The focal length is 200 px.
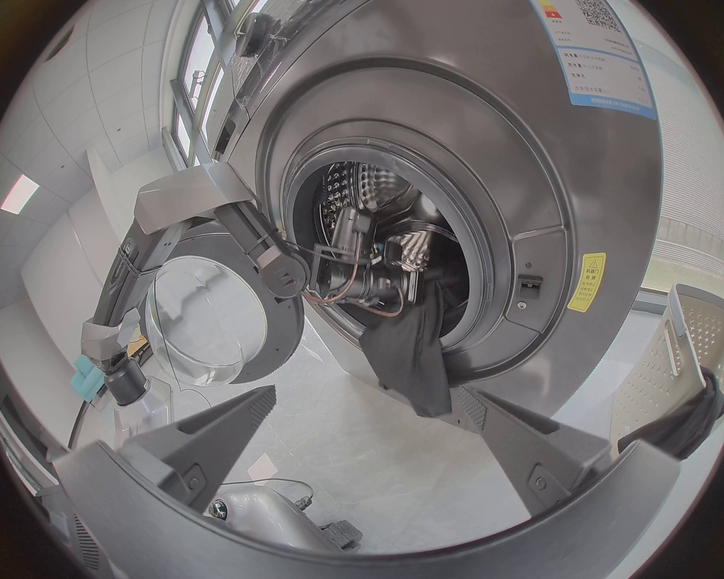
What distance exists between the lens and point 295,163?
216mm

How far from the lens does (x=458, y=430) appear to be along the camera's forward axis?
408 millimetres

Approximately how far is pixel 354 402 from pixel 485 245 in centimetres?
61.2

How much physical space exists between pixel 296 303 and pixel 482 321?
1.148 feet

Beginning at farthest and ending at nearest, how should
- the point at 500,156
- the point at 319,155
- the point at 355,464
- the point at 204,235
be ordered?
1. the point at 355,464
2. the point at 204,235
3. the point at 319,155
4. the point at 500,156

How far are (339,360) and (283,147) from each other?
60.3cm

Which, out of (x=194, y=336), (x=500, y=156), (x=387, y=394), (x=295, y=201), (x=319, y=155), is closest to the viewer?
(x=500, y=156)

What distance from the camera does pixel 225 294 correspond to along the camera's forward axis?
34.7 cm

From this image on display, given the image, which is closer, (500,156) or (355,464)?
(500,156)

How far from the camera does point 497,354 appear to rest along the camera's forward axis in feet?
0.678

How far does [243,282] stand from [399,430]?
0.541 metres

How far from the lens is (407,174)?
14.6cm

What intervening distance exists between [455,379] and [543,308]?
7.85 inches

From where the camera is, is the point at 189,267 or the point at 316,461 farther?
the point at 316,461

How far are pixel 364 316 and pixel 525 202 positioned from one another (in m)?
0.327

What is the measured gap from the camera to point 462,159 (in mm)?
118

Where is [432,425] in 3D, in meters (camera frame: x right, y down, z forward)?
(0.188, 0.369, 0.446)

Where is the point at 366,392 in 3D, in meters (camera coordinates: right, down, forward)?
(0.014, 0.342, 0.601)

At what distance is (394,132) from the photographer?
0.132 meters

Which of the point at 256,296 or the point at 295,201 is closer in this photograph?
the point at 295,201

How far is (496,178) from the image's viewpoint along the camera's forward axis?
0.362 ft

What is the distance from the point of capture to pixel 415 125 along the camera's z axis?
0.119 meters

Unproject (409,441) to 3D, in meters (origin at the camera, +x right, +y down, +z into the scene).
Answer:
(0.124, 0.406, 0.431)
